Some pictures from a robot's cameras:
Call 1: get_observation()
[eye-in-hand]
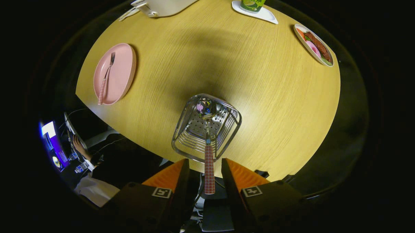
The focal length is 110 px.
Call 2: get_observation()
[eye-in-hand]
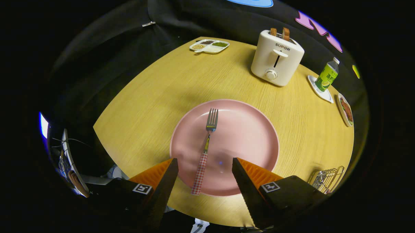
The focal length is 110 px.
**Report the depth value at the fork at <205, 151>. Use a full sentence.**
The camera is separated from the fork at <205, 151> by 183 millimetres.

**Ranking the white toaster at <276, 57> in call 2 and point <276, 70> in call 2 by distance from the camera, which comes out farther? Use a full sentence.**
Comparing the white toaster at <276, 57> in call 2 with point <276, 70> in call 2, the object at greater depth is point <276, 70> in call 2.

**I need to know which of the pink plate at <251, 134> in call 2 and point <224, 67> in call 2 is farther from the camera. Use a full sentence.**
Comparing the pink plate at <251, 134> in call 2 with point <224, 67> in call 2, the object at greater depth is point <224, 67> in call 2.

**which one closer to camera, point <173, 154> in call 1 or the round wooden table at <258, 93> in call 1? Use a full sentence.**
Measured from the camera, the closer of point <173, 154> in call 1 and the round wooden table at <258, 93> in call 1 is the round wooden table at <258, 93> in call 1.

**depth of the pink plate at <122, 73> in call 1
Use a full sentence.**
In camera coordinates, the pink plate at <122, 73> in call 1 has a depth of 226 millimetres.

